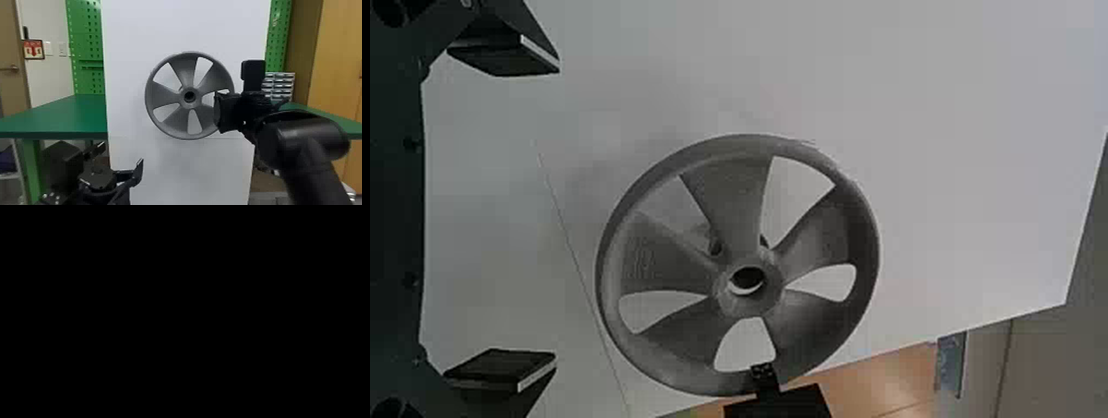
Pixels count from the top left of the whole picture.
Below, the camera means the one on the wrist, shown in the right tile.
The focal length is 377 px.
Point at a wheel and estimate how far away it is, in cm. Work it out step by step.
Location: (730, 201)
Endpoints: (596, 299), (875, 229)
Apparent span = sqrt((875 - 596)**2 + (299 - 229)**2) = 288 px
Physical span ~ 27.6 cm
Depth = focal length * physical span / apparent span = 377 * 27.6 / 288 = 36.1 cm
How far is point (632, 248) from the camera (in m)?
0.360
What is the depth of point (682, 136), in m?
0.441
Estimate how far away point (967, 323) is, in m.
0.656
